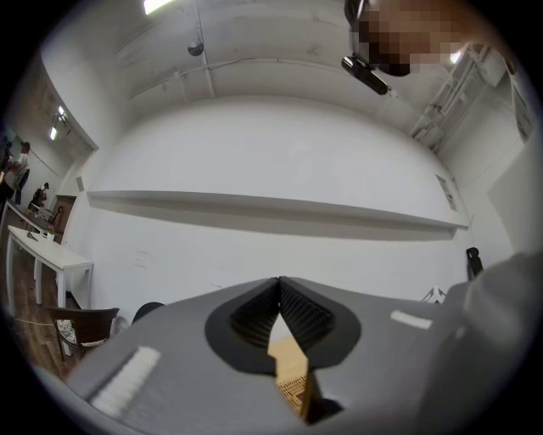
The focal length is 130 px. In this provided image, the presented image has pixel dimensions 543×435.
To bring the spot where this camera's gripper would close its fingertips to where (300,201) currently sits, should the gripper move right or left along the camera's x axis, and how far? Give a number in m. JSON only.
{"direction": "right", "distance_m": 0.140}

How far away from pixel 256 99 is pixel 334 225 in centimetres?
164.7

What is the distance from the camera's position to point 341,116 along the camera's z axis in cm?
115.6

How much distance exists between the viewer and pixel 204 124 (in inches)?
38.46

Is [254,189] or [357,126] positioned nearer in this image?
[254,189]

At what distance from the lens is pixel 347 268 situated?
2.261ft

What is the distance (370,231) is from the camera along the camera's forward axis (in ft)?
2.569

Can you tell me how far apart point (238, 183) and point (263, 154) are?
0.941 feet

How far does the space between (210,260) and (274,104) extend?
162.4 centimetres

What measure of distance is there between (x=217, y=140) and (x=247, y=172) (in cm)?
44.5

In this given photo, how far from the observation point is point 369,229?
78.8 cm

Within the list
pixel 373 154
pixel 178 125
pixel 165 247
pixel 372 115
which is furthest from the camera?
pixel 372 115

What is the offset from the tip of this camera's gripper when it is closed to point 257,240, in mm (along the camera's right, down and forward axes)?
(-103, 91, 631)

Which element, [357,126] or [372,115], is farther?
[372,115]

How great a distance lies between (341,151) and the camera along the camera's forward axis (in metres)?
0.873

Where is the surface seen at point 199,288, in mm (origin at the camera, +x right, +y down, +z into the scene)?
(-421, 411, 612)

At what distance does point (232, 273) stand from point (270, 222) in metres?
0.375

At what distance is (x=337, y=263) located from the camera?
69.9 cm

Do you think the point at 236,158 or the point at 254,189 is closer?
the point at 254,189

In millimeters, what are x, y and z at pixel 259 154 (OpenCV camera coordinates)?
(-97, -419, 806)

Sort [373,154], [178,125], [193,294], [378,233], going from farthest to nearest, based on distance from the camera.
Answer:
[178,125] > [373,154] > [378,233] > [193,294]

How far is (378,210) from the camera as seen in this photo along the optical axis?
2.211 ft

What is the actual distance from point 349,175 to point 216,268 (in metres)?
1.026

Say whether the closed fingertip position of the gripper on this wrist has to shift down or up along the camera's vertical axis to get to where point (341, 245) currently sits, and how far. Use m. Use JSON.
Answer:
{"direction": "down", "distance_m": 0.134}

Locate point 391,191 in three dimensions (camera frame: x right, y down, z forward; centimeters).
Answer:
(88.3, -18.6, 74.8)

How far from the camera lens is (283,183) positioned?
2.330 feet

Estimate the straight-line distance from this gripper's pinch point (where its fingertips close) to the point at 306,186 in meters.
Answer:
0.665
